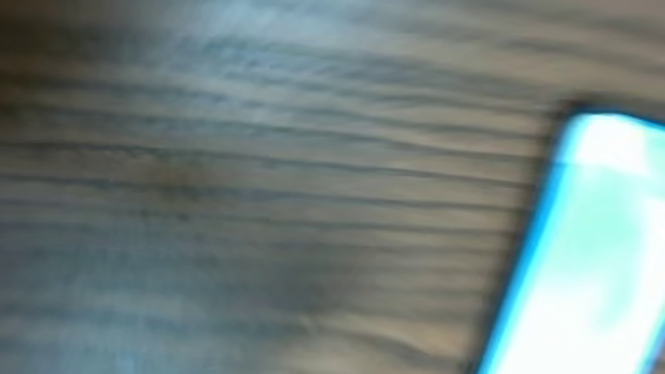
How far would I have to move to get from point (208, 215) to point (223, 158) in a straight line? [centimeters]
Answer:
1.3
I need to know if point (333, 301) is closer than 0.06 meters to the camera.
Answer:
Nope
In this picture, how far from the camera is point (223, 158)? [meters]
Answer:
0.119
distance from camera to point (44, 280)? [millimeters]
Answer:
115
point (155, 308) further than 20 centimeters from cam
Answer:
Nope
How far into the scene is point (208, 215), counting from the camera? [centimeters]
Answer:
12.2
